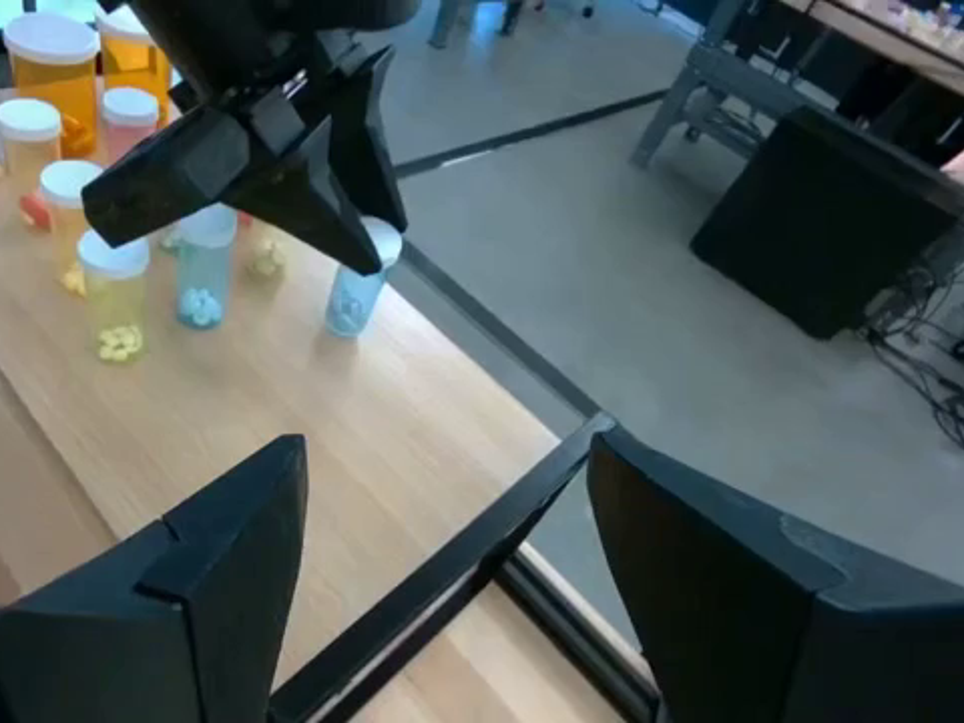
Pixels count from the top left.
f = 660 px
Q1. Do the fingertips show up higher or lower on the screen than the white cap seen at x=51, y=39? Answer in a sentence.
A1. In the 2D image, the fingertips appear lower than the white cap seen at x=51, y=39.

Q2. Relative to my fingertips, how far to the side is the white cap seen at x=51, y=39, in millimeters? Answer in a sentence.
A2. With respect to the gripper tips, the lateral displacement of the white cap seen at x=51, y=39 is 194 millimeters left.

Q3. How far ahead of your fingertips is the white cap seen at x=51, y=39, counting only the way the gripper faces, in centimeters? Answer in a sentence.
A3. The forward distance from the fingertips along the tool axis to the white cap seen at x=51, y=39 is 27.7 centimeters.

